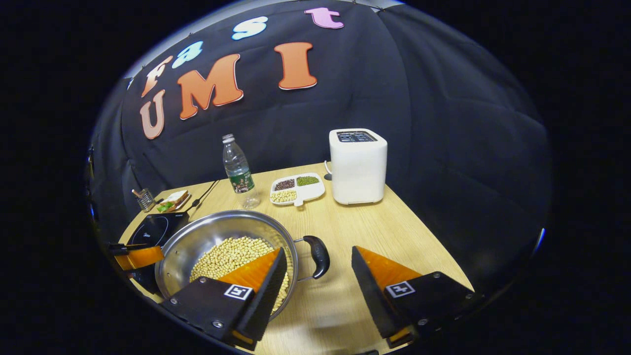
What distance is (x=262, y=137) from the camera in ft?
2.116

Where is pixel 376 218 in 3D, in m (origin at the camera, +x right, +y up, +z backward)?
(0.129, -0.089, -0.312)

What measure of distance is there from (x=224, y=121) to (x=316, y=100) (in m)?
0.421

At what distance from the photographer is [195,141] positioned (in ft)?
1.877

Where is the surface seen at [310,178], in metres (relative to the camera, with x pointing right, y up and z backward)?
(-0.020, 0.012, -0.507)

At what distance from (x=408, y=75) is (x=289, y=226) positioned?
35.68 inches

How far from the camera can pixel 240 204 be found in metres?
0.418

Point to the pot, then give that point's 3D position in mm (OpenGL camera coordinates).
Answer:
[207,236], at (-222, -128, -246)

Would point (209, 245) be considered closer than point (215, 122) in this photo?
Yes

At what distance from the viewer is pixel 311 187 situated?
44.8 centimetres

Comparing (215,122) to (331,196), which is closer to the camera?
(331,196)

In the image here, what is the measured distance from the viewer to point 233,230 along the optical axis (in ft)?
0.894

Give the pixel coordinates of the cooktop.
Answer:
[156,229]

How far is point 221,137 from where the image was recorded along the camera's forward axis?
1.962 feet

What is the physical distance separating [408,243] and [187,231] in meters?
0.425

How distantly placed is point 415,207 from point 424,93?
2.200 feet

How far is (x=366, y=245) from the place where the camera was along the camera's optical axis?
250mm

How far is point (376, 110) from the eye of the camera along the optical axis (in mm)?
628

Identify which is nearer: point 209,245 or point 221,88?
point 209,245
